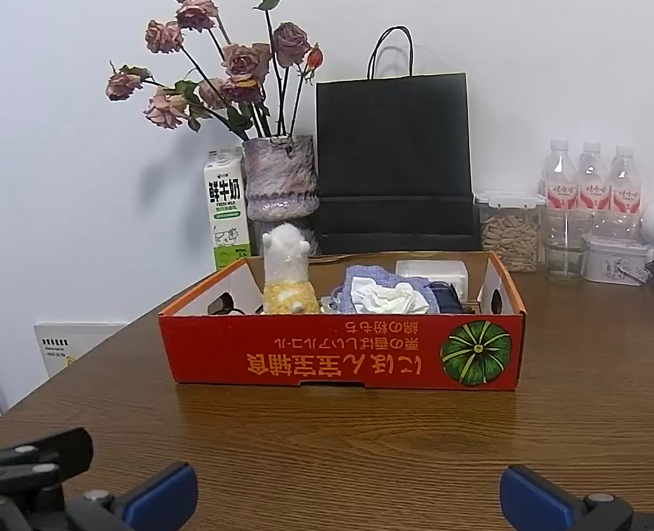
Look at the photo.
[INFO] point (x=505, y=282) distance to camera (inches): 17.6
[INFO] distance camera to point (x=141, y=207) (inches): 40.8
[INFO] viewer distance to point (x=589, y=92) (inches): 28.0
